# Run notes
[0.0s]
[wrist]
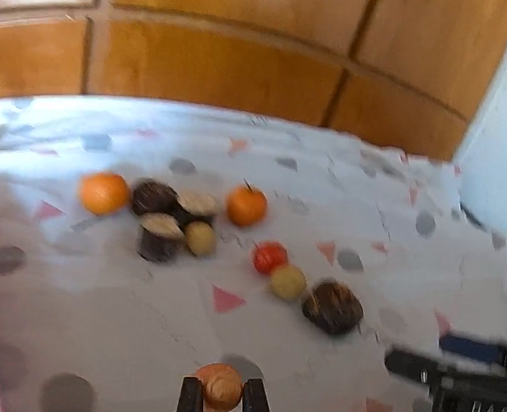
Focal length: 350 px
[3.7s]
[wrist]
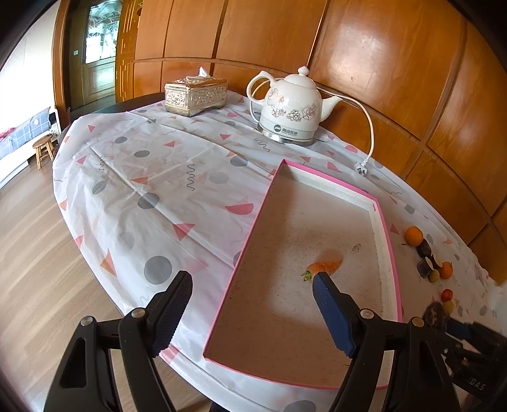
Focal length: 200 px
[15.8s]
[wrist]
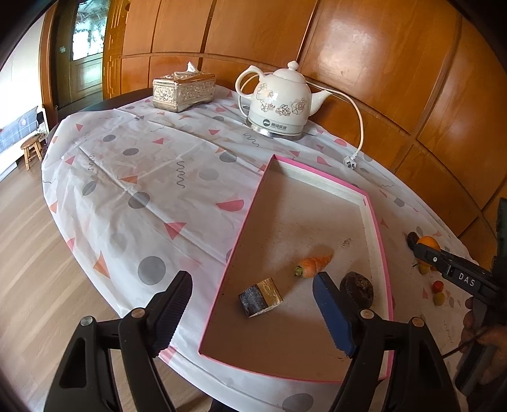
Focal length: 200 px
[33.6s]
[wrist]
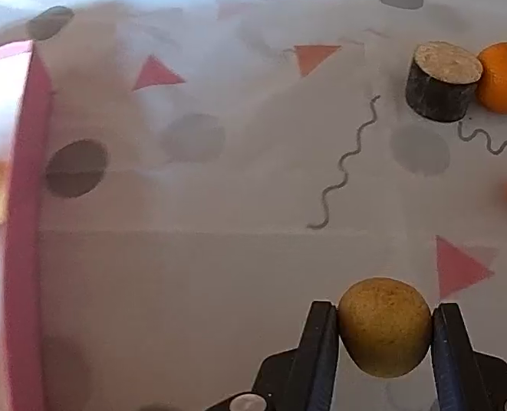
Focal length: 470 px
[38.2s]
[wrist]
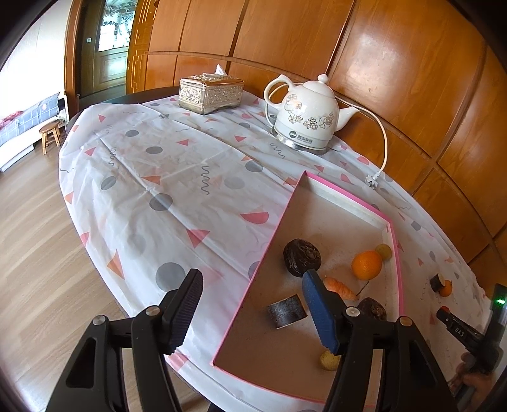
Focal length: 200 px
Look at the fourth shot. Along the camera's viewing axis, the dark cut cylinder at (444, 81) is 199mm out.
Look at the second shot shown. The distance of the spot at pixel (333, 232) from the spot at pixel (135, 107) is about 699mm.
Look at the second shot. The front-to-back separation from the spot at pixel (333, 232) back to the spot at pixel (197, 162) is 58mm.
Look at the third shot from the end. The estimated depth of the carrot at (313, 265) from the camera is 191mm.
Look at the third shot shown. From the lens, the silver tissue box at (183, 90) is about 414mm away.
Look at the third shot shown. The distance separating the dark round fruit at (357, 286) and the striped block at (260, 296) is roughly 109mm.
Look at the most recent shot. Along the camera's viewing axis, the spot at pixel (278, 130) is 437mm out.
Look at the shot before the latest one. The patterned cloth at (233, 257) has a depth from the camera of 176mm.
